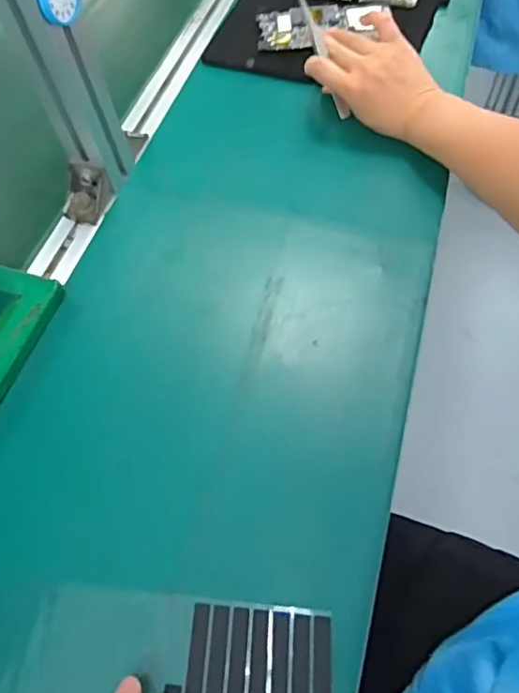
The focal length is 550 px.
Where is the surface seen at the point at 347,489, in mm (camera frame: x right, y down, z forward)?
(58, 89, 399)

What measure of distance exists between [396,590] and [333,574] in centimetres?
20.6

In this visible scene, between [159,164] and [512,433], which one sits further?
[512,433]

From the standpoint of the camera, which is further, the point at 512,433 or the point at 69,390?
the point at 512,433

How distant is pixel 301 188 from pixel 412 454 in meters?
0.918

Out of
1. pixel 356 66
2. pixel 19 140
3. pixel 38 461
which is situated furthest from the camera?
pixel 19 140

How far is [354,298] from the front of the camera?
17.63 inches

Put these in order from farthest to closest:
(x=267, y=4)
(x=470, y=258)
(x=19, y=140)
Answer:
(x=470, y=258) → (x=19, y=140) → (x=267, y=4)

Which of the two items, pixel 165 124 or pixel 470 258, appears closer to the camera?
pixel 165 124

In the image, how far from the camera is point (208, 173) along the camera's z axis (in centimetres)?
52.9

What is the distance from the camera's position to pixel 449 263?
1.166 metres

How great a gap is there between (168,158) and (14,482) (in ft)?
1.056

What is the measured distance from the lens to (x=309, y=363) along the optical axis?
0.434 m

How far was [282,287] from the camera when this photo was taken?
464 millimetres

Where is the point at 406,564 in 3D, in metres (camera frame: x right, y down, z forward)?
(0.133, 0.190, 0.564)

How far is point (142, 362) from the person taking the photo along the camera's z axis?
1.463ft

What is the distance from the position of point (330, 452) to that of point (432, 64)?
18.15 inches

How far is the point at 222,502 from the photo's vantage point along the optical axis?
401mm

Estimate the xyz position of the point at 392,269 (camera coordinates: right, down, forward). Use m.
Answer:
(0.109, -0.068, 0.456)

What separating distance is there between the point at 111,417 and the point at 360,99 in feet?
1.144

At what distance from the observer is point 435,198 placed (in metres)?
0.484

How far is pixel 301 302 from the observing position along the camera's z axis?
455 millimetres

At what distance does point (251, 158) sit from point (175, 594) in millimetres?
375
